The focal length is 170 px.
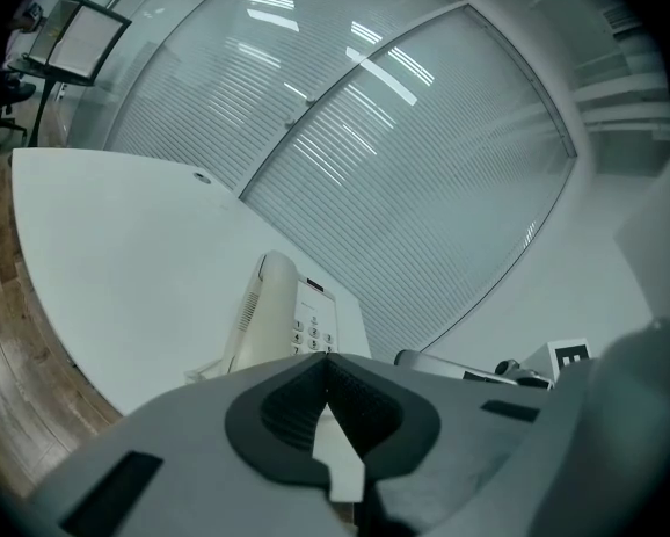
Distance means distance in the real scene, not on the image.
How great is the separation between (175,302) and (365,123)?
717mm

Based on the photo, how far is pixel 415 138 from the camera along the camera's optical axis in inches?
20.44

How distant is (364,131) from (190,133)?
2.284 feet

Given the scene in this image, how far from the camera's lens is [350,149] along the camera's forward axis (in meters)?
0.540

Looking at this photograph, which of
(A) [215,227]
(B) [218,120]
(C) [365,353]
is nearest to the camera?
(A) [215,227]

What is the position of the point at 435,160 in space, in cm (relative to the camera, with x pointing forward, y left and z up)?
(54.1, -37.4, 39.7)

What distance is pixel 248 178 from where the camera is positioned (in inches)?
21.40

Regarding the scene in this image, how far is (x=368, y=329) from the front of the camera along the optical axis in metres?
0.755

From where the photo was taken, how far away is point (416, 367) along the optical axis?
0.359ft

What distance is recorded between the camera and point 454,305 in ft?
2.361

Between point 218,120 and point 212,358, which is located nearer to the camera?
point 212,358

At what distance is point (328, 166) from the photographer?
1.837 ft

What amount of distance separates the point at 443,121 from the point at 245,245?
81.1cm

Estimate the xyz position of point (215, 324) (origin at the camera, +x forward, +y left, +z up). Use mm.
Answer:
(184, 147, -69)

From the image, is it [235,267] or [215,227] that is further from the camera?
[215,227]

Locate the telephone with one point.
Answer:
[286,310]

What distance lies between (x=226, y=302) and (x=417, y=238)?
64.4cm

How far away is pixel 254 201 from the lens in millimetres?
594
